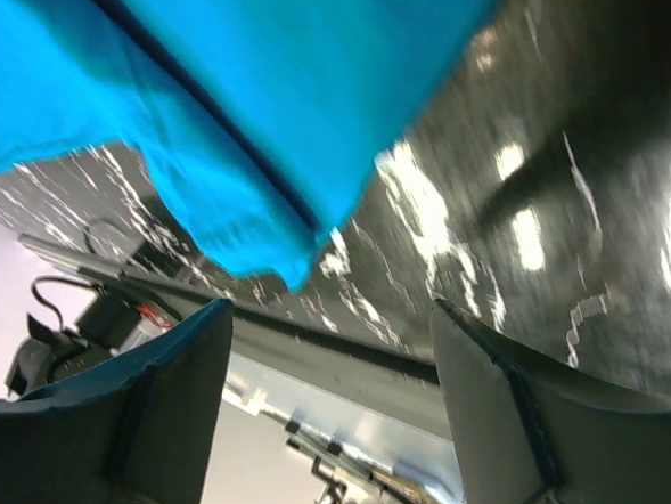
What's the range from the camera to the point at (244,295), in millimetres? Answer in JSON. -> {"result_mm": 325}
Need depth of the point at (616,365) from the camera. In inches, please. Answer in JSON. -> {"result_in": 6}
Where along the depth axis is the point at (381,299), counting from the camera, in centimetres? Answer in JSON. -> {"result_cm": 21}
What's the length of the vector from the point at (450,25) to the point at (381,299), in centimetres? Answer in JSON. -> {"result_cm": 14}
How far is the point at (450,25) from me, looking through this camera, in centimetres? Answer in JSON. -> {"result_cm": 9}
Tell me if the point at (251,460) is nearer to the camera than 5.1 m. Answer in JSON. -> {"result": true}
